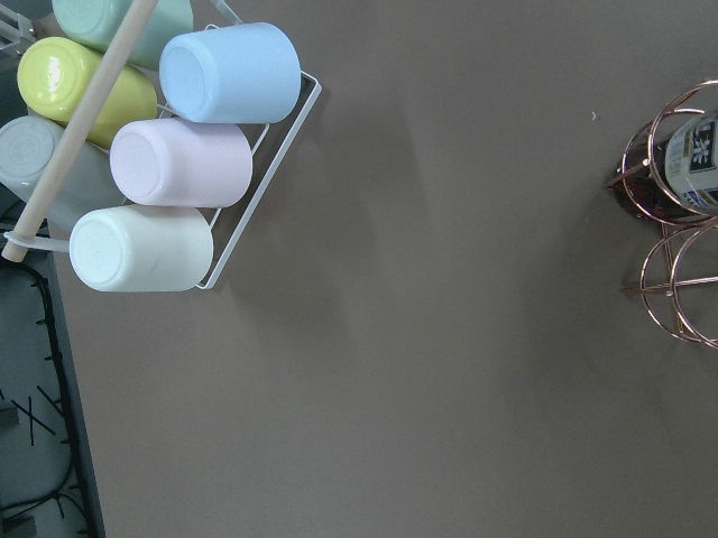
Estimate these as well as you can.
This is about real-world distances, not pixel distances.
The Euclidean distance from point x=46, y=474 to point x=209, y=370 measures 112.1 cm.
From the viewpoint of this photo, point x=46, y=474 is 131.6 cm away.
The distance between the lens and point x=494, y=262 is 45.8 cm.
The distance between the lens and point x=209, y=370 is 50.4 cm.
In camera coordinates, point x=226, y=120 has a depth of 37.4 cm.
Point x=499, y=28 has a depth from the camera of 46.1 cm.
